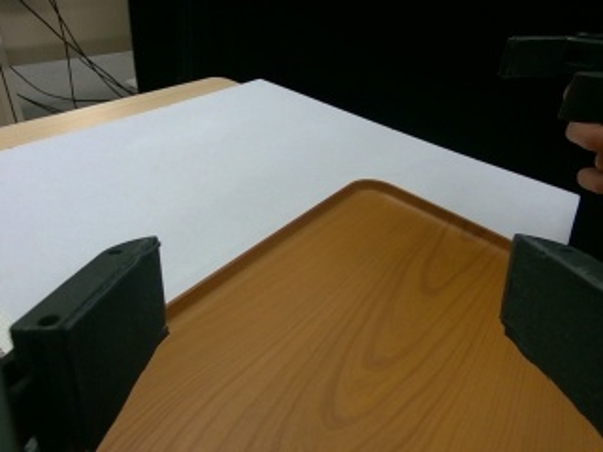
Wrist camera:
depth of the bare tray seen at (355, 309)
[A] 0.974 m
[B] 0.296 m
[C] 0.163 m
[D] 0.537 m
B
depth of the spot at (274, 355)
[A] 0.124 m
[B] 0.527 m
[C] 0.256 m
C
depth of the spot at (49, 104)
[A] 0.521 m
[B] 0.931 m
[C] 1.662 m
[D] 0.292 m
C
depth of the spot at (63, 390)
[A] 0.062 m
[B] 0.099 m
A
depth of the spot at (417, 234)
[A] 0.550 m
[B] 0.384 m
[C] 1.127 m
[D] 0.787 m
B
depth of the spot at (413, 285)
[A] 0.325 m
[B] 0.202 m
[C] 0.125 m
A
